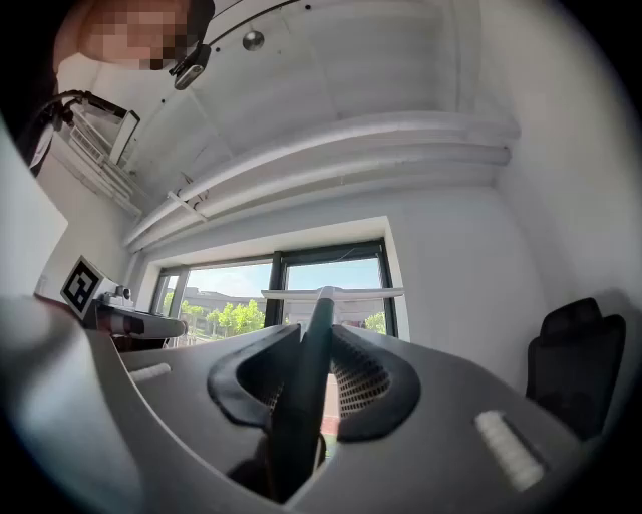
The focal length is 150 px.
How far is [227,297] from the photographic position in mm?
1360

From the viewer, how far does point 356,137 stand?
64.9 centimetres

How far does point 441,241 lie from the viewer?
688 mm

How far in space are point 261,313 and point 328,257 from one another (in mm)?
742

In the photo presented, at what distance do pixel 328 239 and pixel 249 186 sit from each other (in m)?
0.65

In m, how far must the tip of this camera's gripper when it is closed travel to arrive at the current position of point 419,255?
0.78

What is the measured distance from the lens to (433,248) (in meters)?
0.69

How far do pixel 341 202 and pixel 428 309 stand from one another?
0.79 metres

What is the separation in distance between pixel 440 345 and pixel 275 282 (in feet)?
3.58

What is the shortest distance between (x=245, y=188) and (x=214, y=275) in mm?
1173

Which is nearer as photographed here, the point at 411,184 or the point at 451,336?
the point at 451,336

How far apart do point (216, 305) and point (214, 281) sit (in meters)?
0.28

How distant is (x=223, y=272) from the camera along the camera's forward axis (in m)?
1.49

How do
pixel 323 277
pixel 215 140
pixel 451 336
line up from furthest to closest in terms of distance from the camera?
pixel 323 277 → pixel 215 140 → pixel 451 336

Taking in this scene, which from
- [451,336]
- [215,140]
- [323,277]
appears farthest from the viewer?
[323,277]

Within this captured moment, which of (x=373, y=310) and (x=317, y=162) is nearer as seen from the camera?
(x=317, y=162)

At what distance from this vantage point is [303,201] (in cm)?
101.2

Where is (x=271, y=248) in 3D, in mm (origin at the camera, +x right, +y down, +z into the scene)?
(-407, -57, 1214)

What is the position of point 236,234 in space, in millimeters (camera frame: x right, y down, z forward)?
(-682, -170, 1130)

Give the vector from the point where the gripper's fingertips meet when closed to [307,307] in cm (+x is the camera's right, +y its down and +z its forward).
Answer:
(-9.4, 33.8, 99.6)

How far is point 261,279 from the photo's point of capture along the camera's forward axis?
1.32m

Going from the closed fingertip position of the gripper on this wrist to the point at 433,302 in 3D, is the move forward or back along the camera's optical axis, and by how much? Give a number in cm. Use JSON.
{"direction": "forward", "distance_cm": 47.8}

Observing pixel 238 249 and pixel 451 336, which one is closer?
pixel 451 336

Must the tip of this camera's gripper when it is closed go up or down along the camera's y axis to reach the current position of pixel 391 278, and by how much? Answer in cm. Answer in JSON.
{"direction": "down", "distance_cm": 9.7}

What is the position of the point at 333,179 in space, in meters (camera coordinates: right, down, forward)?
(0.075, -0.456, 0.854)

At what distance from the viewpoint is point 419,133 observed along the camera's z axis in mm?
556

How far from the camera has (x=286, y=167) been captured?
814mm
